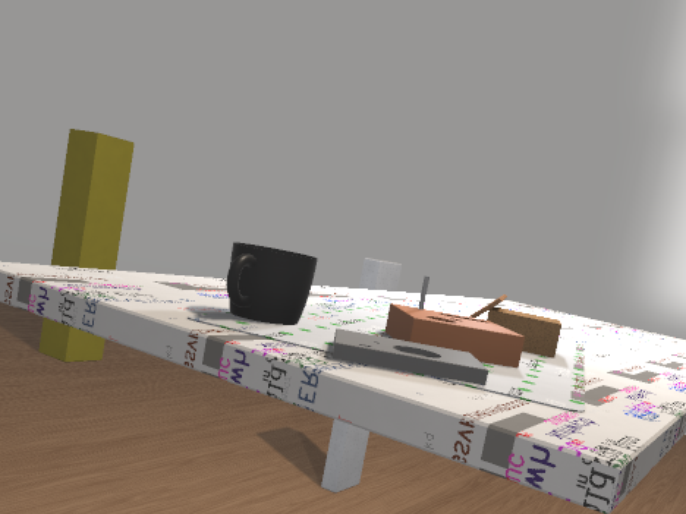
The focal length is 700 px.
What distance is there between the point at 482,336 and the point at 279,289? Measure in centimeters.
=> 18.8 cm
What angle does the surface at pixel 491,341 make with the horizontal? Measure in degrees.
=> 90°
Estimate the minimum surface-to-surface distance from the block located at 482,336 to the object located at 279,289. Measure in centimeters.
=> 8.8 cm
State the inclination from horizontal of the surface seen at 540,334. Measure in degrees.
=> 90°
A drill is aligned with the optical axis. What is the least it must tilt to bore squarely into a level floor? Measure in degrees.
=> 88°
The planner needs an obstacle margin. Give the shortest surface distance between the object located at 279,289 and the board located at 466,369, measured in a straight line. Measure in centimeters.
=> 6.3 cm
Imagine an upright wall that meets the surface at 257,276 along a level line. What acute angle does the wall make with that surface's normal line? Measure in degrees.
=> 85°
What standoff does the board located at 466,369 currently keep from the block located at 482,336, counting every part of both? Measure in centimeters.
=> 2.8 cm
